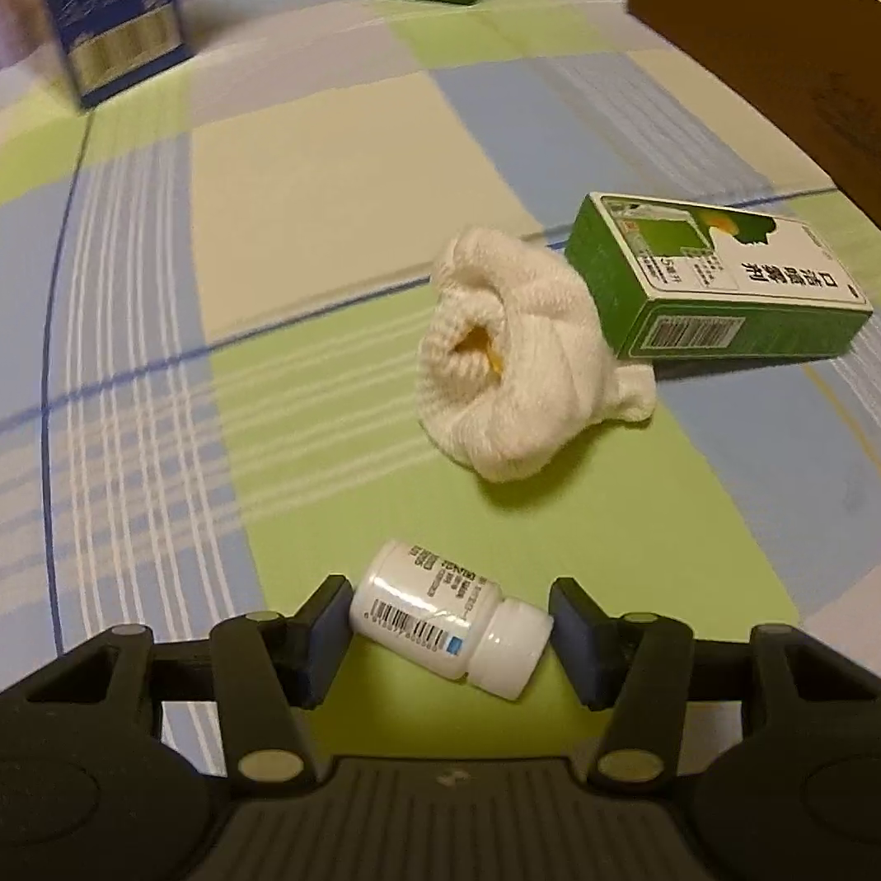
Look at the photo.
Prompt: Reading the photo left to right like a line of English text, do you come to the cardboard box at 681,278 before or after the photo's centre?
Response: after

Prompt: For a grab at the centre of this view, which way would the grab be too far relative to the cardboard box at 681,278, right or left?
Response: left

